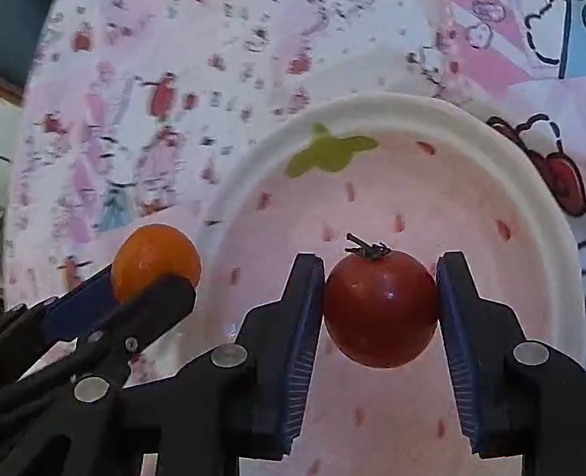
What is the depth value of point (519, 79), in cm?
Roughly 15.2 centimetres from the viewpoint.

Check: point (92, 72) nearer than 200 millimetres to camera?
no

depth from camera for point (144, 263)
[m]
Maybe 0.192 metres.

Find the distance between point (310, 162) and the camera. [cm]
It's 23.1 centimetres away.

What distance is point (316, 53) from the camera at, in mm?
It's about 237 millimetres away.

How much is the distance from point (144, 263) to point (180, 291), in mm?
~20 millimetres

